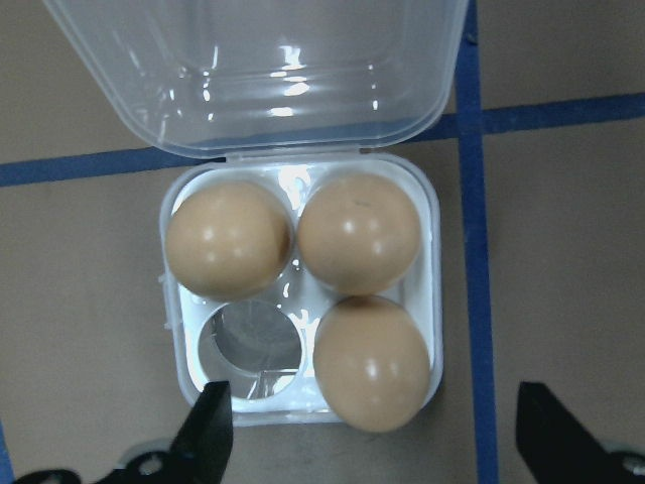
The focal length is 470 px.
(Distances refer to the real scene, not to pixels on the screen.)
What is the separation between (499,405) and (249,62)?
18.8 cm

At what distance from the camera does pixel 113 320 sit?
0.709 ft

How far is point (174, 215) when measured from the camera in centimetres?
15.7

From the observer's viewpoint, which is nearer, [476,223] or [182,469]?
[182,469]

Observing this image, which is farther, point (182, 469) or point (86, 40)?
point (86, 40)

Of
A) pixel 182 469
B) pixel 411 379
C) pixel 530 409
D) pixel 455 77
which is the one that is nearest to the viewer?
pixel 182 469

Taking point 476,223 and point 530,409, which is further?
point 476,223

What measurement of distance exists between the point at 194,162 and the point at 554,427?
164 millimetres

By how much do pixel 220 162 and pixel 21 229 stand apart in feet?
0.320

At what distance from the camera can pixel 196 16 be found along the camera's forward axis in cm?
19.1

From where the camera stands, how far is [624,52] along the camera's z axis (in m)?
0.188

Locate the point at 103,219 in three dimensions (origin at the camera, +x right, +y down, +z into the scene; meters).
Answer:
(-0.100, -0.010, 0.209)

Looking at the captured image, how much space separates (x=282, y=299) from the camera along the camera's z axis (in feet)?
0.615

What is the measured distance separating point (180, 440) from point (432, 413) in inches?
5.53

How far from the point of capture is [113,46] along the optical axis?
195 millimetres

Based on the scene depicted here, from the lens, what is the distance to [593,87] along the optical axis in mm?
191

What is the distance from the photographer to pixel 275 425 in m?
0.221

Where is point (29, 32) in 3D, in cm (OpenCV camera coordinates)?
(-12.6, -8.9, 19.7)

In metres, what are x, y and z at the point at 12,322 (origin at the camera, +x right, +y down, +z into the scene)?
(-0.148, 0.037, 0.218)

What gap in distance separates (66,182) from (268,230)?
0.362 feet

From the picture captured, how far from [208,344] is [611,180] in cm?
18.4

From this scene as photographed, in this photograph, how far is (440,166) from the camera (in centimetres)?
19.9

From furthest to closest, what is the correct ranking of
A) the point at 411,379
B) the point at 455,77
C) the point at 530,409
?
the point at 455,77 → the point at 411,379 → the point at 530,409
